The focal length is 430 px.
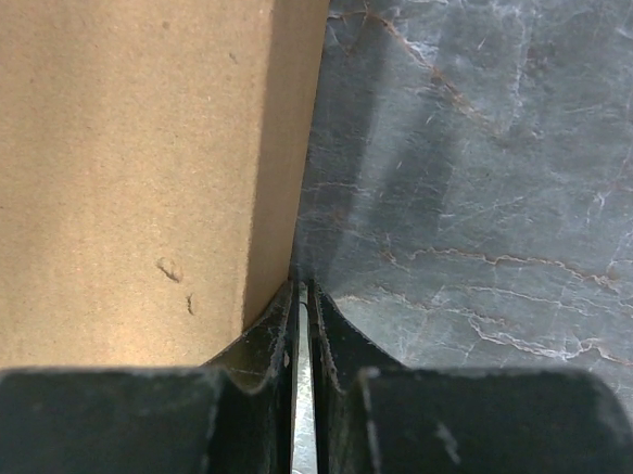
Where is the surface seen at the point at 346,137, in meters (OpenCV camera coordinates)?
(0.009, -0.030, 0.128)

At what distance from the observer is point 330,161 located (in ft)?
0.431

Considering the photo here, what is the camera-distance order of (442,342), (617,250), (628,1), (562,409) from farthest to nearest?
(442,342)
(617,250)
(628,1)
(562,409)

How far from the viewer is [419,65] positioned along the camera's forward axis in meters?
0.116

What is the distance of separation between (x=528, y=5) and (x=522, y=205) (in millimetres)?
54

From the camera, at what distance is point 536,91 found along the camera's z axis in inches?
4.53

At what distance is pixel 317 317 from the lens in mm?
110

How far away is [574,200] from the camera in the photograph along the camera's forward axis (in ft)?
0.412

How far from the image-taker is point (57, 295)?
0.354 feet

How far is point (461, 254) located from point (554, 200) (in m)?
0.031

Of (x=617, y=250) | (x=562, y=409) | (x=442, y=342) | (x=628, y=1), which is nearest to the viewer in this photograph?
(x=562, y=409)

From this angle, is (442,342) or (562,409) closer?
(562,409)

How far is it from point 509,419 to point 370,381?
1.1 centimetres

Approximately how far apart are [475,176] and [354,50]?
0.050 m

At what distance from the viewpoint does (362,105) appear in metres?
0.123

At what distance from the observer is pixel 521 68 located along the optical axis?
0.113 m

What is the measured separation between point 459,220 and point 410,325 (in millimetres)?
43

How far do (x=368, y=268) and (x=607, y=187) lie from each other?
7.4 cm

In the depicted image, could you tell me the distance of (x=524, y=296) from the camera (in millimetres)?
141

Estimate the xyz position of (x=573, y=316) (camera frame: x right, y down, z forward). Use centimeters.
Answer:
(8.5, 2.6, 14.1)

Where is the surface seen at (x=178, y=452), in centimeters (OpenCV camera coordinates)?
(-1.0, 1.6, 3.0)

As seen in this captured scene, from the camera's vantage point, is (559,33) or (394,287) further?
(394,287)
